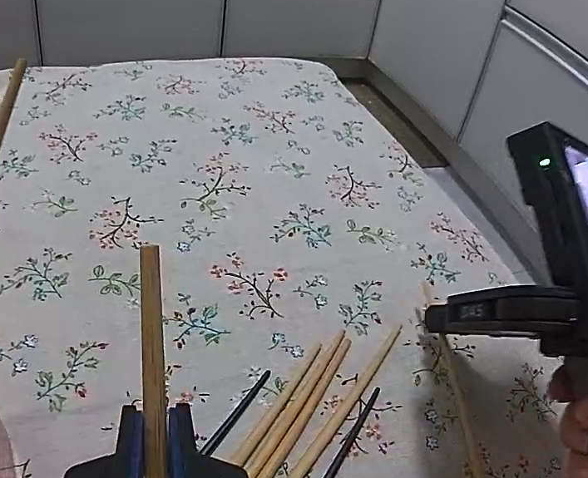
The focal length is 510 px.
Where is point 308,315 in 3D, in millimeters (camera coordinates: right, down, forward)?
(10, 50, 337)

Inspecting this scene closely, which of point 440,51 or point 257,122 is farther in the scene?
point 440,51

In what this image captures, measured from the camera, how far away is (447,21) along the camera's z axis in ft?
3.268

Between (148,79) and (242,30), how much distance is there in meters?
0.660

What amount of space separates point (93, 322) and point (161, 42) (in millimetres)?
897

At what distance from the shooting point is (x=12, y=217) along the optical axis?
338 millimetres

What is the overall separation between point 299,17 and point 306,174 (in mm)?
828

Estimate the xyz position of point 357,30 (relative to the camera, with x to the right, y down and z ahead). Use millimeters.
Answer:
(183, -521, 1218)

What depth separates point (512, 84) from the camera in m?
0.878

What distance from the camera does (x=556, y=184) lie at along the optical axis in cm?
21.3

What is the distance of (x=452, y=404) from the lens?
1.012 feet

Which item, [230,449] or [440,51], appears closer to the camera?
[230,449]

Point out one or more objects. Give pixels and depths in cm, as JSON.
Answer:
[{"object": "brown chopstick", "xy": [154, 379], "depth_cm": 12.3}, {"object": "floral tablecloth", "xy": [183, 147], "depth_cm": 43.6}]

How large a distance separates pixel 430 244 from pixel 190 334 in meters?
0.217

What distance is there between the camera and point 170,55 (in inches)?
41.97

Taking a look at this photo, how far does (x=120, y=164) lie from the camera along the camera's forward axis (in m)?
0.404

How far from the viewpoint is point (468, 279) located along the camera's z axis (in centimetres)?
39.7

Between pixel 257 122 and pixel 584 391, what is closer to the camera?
pixel 584 391
